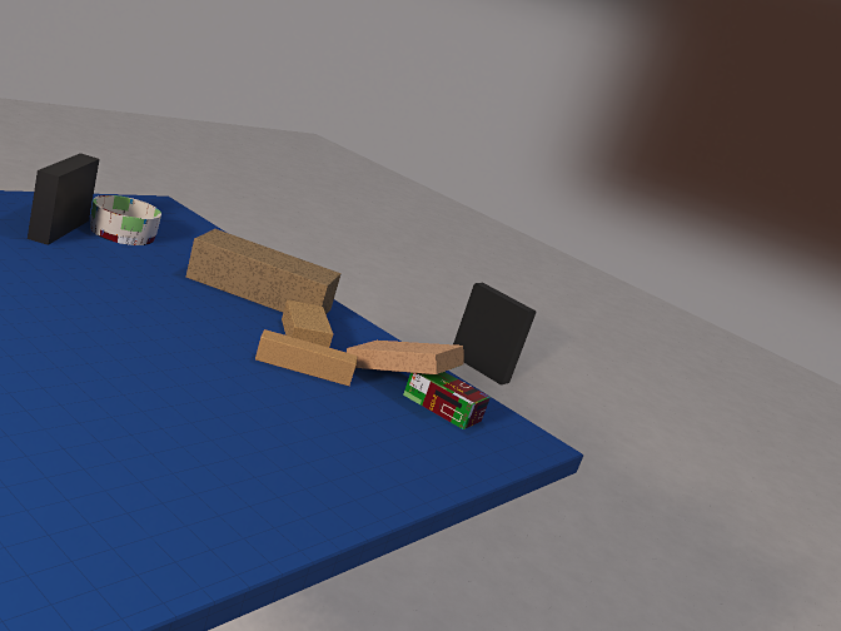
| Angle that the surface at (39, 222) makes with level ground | 90° |
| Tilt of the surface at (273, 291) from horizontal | 90° |
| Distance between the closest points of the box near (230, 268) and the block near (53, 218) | 19.1 centimetres |
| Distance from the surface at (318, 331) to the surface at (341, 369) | 8.6 centimetres |
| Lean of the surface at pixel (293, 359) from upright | 0° |
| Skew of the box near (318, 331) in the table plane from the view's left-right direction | 75° |
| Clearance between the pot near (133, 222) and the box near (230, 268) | 9.6 centimetres |
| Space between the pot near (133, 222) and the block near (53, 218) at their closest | 0.7 centimetres |
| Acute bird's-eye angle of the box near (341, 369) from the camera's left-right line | 0° |
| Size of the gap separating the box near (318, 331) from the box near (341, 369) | 3.9 centimetres |
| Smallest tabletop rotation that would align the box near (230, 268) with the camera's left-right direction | 11° |
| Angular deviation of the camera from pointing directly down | 71° |
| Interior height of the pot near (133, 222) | 3.9 centimetres |
